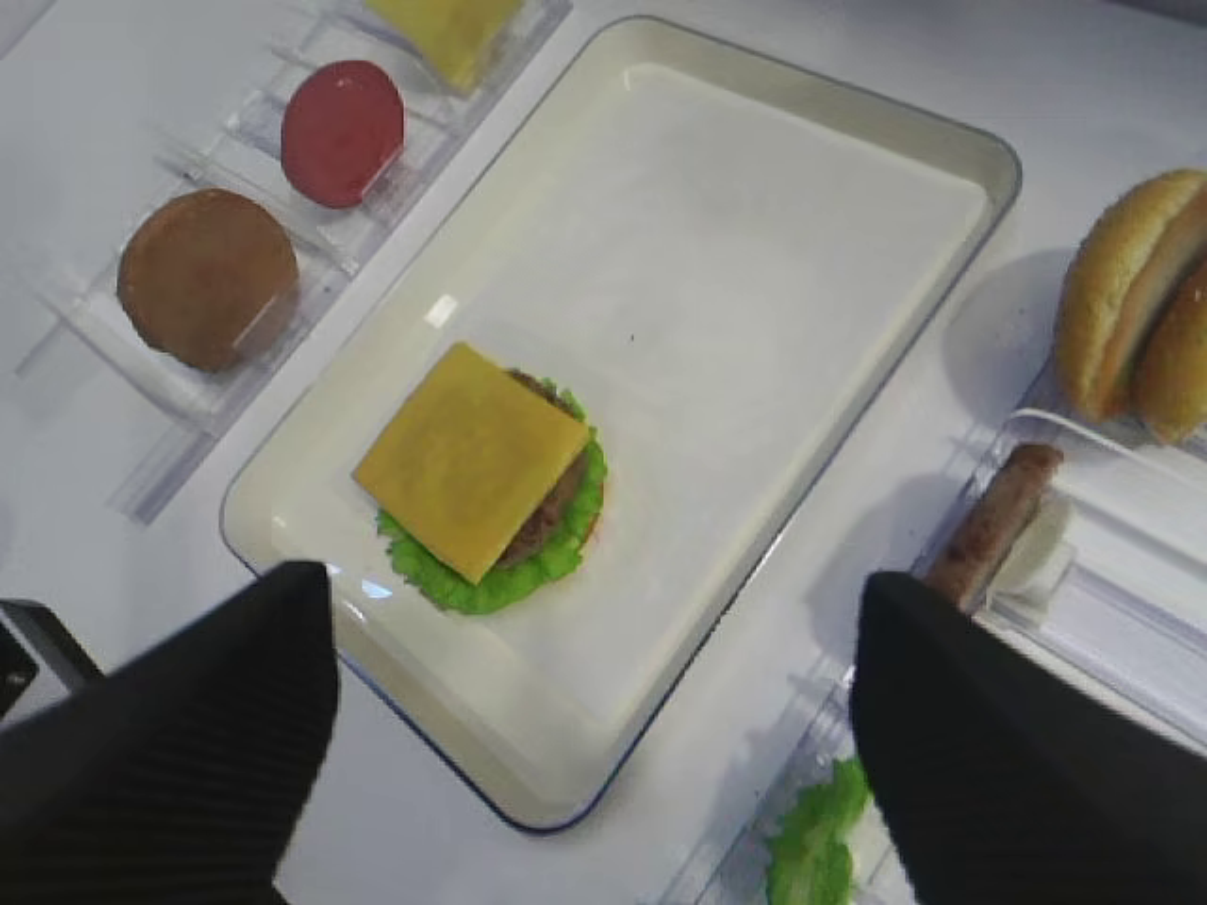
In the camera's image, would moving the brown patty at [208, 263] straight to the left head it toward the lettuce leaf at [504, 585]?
No

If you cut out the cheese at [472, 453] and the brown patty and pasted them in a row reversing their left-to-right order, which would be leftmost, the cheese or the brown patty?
The cheese

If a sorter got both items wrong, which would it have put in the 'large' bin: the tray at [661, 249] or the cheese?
The cheese

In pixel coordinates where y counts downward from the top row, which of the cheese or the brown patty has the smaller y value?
The brown patty

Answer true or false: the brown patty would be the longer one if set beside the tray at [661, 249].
False

